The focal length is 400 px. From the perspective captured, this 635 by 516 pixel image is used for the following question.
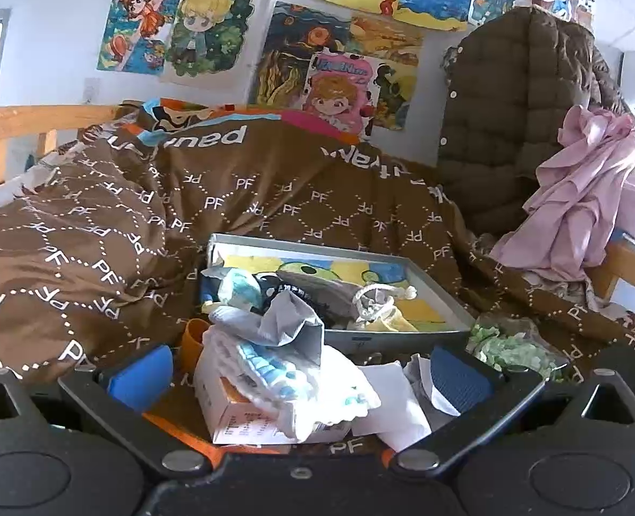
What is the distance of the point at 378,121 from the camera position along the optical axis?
1285mm

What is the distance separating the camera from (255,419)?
28.3 cm

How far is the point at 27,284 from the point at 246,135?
64.0 cm

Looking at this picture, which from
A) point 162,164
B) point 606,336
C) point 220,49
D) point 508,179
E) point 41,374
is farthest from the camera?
point 220,49

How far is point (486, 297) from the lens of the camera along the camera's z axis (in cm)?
66.0

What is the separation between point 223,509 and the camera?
0.161ft

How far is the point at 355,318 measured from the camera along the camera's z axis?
0.45m

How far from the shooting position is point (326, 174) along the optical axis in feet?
2.75

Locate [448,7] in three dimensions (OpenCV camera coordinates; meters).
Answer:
(0.471, -0.879, 1.160)

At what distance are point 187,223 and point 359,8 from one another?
980 mm

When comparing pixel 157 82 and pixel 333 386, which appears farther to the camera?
pixel 157 82

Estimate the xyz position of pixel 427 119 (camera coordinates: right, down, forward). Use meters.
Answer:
(0.386, -0.480, 1.303)

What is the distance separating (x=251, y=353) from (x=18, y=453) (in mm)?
251

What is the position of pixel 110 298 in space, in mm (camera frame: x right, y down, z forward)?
(-221, 45, 389)

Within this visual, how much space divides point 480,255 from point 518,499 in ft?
2.45

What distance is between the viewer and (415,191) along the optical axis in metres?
0.89

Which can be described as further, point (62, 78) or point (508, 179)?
point (62, 78)

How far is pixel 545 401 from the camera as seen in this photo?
8.2cm

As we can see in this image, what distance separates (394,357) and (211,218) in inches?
15.89

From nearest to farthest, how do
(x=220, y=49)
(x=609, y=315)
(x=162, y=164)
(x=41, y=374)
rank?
(x=41, y=374), (x=609, y=315), (x=162, y=164), (x=220, y=49)

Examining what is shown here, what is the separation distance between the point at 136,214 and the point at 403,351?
0.42 meters

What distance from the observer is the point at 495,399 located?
0.08 meters
